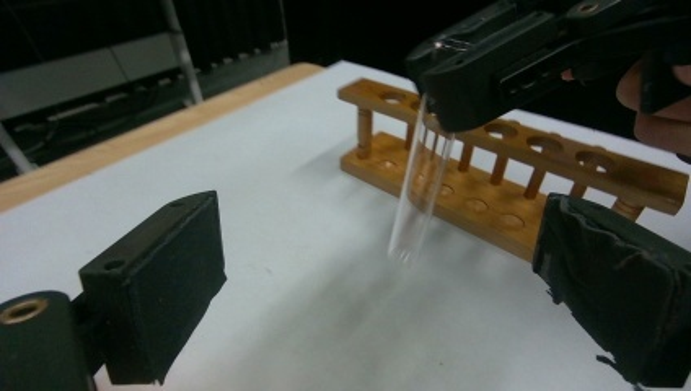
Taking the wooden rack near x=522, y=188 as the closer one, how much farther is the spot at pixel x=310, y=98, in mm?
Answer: 179
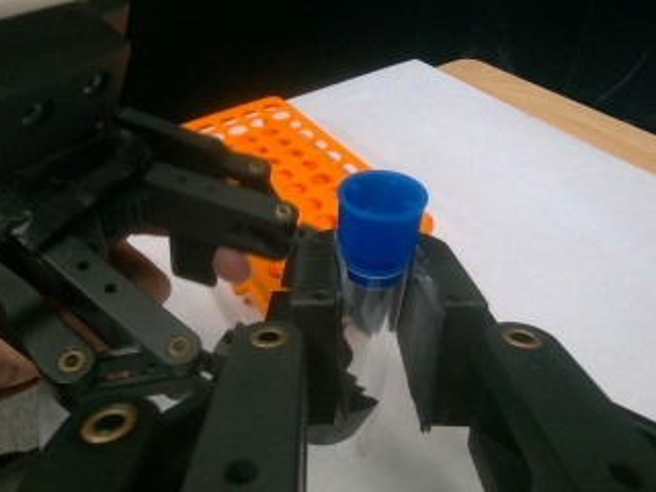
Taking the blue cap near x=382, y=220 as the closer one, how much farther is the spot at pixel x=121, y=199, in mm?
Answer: 64
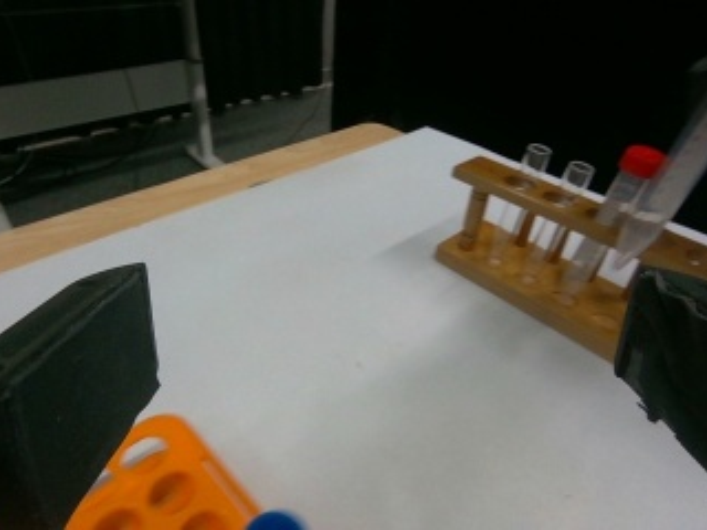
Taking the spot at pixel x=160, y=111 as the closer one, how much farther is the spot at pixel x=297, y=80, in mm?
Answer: 428
